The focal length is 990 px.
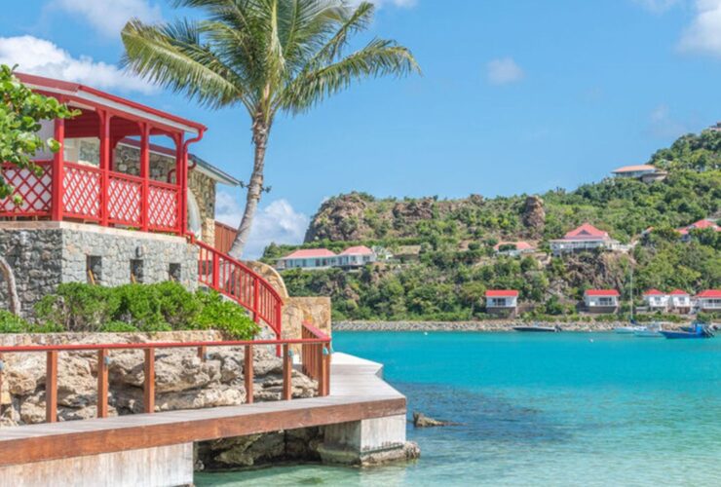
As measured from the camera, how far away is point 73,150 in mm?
20062

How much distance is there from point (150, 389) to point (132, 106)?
7.10 m

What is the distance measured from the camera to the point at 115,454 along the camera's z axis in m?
11.3

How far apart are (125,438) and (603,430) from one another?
1441cm

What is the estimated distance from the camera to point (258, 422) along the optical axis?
13.4m

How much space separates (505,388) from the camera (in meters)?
37.7

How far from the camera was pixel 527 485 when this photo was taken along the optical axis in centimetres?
1525

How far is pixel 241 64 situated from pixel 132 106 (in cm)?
619

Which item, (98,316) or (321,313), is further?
(321,313)

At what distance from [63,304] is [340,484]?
521 centimetres

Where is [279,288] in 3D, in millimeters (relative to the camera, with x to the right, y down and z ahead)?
(-1893, 1054, 22953)

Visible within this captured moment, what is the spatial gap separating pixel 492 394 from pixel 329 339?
1853 centimetres

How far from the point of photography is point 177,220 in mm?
20141

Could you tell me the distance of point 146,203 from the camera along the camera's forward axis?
19.0m

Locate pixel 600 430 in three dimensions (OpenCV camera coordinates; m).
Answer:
(5.58, 4.33, 22.91)

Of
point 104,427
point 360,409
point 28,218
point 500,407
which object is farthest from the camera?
point 500,407

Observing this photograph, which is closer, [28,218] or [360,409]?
[360,409]

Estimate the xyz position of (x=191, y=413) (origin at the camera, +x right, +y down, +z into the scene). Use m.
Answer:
(-2.27, 2.28, 13.25)

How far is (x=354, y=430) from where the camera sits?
15141mm

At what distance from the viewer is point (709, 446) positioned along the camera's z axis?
2028 cm

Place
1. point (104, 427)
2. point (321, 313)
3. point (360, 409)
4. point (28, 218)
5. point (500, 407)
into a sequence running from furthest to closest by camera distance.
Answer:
point (500, 407) > point (321, 313) > point (28, 218) > point (360, 409) > point (104, 427)

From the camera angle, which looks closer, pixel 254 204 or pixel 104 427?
pixel 104 427

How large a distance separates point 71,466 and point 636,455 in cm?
1181
